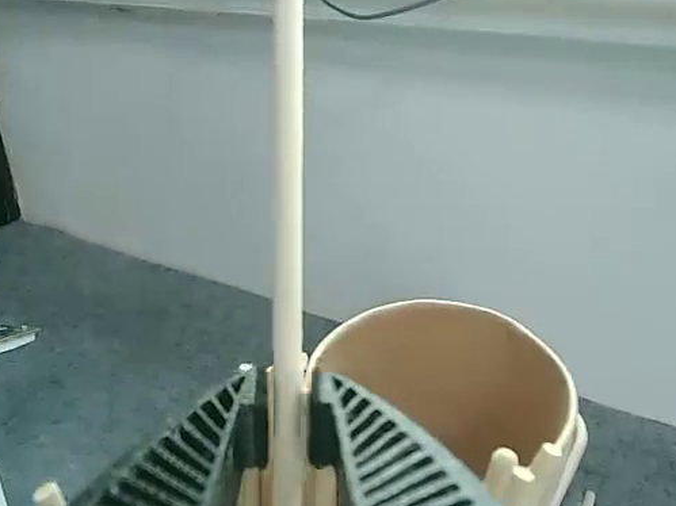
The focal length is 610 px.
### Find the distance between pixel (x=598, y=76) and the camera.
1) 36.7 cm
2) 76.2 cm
1

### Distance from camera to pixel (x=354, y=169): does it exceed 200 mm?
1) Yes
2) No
1

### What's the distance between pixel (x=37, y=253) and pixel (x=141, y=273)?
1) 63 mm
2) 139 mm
2

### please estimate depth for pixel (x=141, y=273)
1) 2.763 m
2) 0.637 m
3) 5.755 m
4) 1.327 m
2

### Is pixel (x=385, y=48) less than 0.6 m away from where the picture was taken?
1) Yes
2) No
1

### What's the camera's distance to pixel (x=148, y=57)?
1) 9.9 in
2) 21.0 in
2

